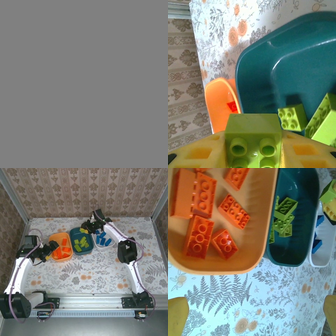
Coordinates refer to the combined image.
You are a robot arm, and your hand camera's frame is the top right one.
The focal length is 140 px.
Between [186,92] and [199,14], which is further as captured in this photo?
[186,92]

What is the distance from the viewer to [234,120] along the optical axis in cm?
8.5

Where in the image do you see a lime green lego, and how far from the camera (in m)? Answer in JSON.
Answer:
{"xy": [252, 135], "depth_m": 0.075}

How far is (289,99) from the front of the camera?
0.208 meters

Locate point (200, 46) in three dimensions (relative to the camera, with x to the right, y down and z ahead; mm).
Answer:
(-181, -131, 483)

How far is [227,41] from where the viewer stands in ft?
1.071

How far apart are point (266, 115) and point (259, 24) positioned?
0.600ft

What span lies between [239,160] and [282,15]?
18.5cm

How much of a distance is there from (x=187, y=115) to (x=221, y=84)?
414mm

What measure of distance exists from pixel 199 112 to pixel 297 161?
2.100ft

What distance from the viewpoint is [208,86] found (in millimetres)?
299

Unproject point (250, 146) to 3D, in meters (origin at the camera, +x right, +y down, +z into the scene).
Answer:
(-0.001, 0.035, 0.077)

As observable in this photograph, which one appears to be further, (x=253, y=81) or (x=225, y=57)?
(x=225, y=57)

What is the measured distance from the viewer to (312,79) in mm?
171

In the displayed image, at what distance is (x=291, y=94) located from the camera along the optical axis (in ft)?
0.666

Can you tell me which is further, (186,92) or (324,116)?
(186,92)

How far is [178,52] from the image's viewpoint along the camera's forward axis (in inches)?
21.93

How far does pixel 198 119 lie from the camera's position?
633 millimetres
